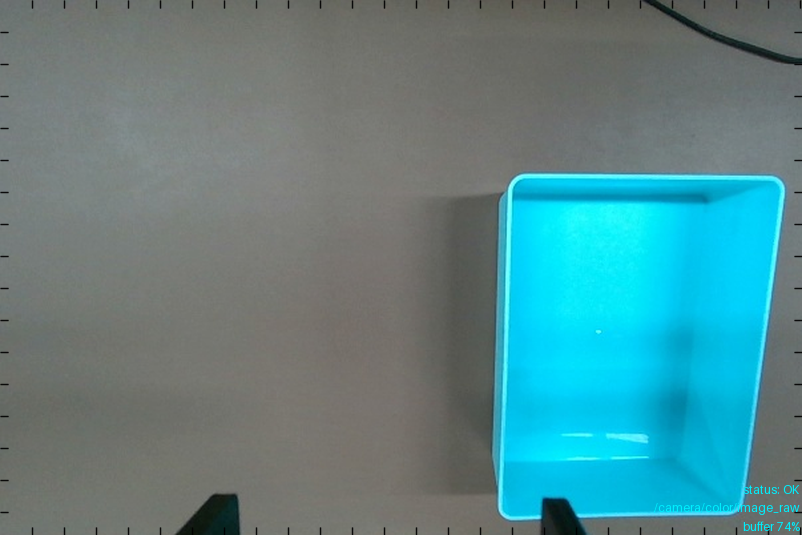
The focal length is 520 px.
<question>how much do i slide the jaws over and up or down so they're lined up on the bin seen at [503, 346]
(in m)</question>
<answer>Just 0.081 metres right and 0.002 metres up.</answer>
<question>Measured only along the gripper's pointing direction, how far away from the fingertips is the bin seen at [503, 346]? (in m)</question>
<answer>Roughly 0.303 metres ahead of the tips.</answer>
